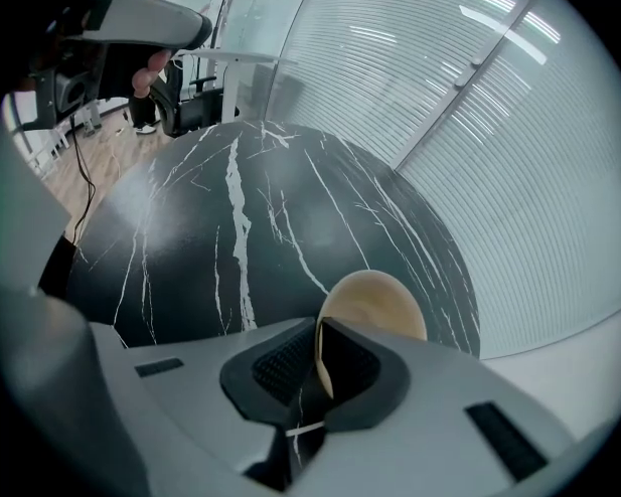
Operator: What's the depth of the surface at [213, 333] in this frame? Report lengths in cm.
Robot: 10.6 centimeters
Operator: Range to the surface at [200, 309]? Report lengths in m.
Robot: 0.111 meters
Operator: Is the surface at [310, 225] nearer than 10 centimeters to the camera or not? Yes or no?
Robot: no
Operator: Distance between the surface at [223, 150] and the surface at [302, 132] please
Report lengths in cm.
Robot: 22.9 centimeters
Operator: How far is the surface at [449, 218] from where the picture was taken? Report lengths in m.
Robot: 0.432 meters
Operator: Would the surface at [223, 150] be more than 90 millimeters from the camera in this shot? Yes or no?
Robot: yes
